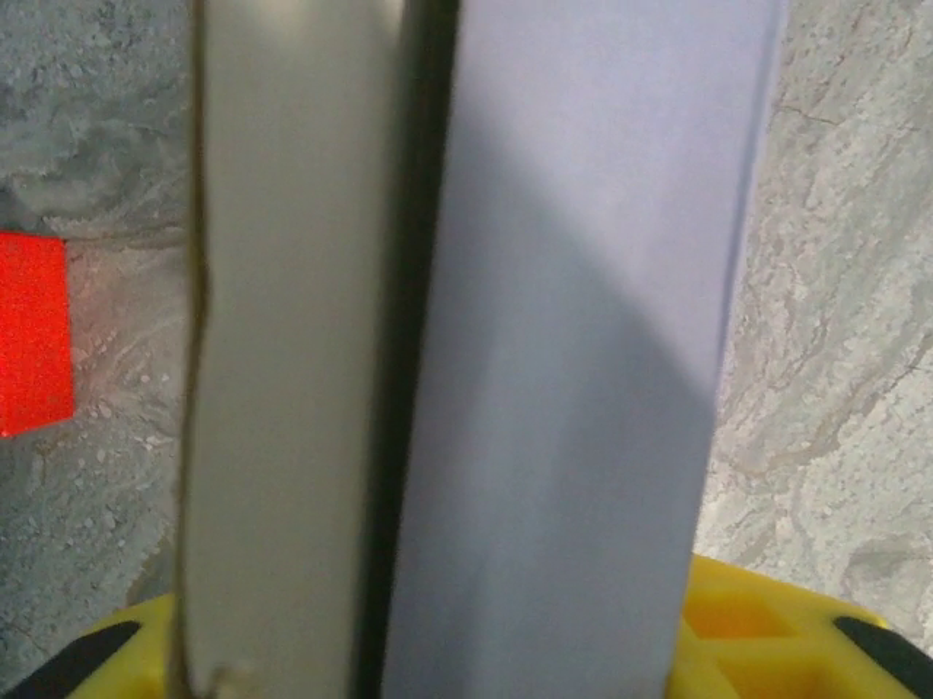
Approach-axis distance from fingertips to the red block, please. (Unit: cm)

about 8.9cm

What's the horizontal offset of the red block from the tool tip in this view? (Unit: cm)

left: 13.8cm

